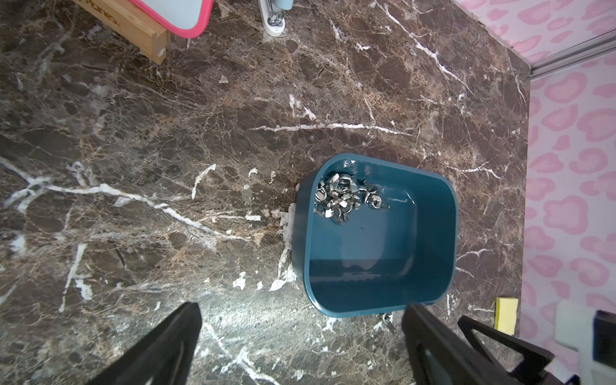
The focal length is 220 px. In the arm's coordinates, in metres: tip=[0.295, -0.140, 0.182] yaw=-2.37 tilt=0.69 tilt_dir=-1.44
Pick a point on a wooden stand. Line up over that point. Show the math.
Wooden stand: pixel (118, 13)
Spot straight below the gripper: (235, 250)
Error right in the image ≈ -0.097 m
Error up in the image ≈ 0.178 m
Image right, in the arm's axes = (cos(yaw), sin(yaw)) = (cos(-2.37), sin(-2.37)) = (-0.717, -0.697)
Image up, in the arm's axes = (-sin(yaw), cos(yaw)) = (0.697, -0.717)
Move = error right × image right + error up × image up = -0.097 × (-0.717, -0.697) + 0.178 × (0.697, -0.717) = (0.194, -0.060) m
Target = tip + move = (0.295, -0.140) + (0.194, -0.060) = (0.489, -0.200) m
Distance to move = √(0.194² + (-0.060)²) = 0.203 m
Already lined up (within 0.02 m)? 0.203 ≥ 0.02, so no
